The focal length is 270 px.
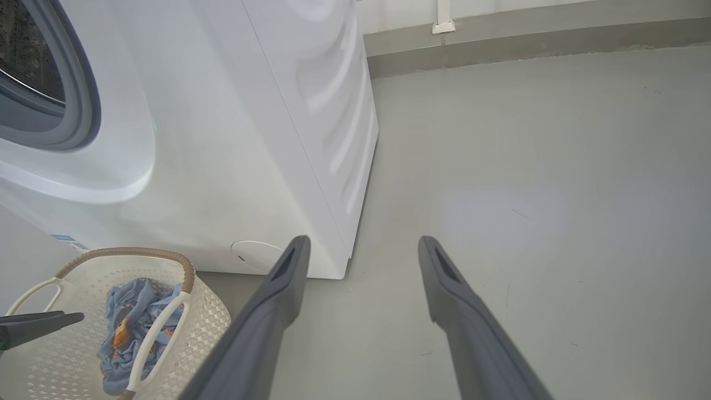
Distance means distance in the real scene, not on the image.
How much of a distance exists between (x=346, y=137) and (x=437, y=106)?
379mm

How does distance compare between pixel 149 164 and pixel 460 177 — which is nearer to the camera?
pixel 149 164

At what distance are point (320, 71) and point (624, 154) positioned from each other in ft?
1.752

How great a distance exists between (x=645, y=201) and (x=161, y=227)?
700 millimetres

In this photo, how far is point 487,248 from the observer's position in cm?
40.3

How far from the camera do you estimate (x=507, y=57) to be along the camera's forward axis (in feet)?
2.461

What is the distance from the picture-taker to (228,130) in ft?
0.713

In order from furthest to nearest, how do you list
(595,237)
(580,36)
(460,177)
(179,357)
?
(580,36) > (460,177) > (595,237) > (179,357)

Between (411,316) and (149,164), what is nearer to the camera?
(149,164)

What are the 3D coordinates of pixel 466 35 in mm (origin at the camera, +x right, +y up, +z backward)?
(325, 471, -783)

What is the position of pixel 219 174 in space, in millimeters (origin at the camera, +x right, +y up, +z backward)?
(-129, 22, -261)

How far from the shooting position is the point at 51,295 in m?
0.381

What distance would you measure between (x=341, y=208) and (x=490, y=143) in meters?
0.360

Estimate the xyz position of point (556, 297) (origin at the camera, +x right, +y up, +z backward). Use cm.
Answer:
(25.3, -12.5, -33.5)

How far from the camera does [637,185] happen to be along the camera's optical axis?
413 mm

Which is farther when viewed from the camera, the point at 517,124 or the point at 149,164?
the point at 517,124

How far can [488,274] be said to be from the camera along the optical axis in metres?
0.375

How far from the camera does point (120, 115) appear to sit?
25.0cm

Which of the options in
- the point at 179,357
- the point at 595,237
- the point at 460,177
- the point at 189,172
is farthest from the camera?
the point at 460,177

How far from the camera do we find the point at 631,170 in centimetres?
43.3

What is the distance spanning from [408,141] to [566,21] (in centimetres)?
57.7

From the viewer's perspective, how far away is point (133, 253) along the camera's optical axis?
1.288 ft

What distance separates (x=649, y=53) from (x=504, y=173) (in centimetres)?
58.3
